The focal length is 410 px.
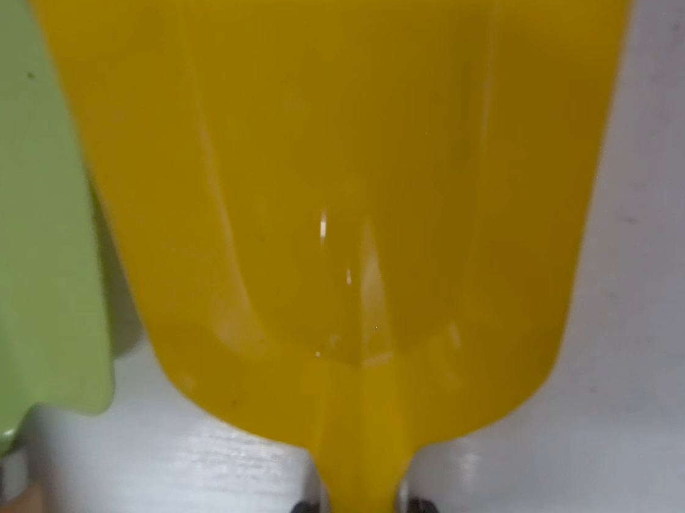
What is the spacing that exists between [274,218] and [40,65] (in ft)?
0.142

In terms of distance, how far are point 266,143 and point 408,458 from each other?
6.0cm

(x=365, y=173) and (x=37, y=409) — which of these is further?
(x=37, y=409)

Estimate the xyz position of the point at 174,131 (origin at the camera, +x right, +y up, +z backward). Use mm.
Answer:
(-27, 19, -69)

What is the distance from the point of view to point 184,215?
7.2 cm

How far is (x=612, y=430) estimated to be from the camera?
0.088 m

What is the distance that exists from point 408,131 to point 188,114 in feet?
0.115

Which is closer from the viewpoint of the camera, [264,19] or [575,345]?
[264,19]

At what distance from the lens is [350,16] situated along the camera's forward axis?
0.063 meters

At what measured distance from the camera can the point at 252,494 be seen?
0.311 ft

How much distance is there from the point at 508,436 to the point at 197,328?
0.230 feet

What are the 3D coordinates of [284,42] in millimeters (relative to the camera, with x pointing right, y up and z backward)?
(-9, 30, -64)

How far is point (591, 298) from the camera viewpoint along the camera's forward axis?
3.20 inches

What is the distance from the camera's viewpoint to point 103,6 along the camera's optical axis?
0.065 metres

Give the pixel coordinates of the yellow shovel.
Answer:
[356, 212]

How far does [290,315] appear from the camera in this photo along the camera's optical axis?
75 mm

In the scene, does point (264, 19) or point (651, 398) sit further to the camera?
point (651, 398)

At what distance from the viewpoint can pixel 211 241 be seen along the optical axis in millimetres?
73
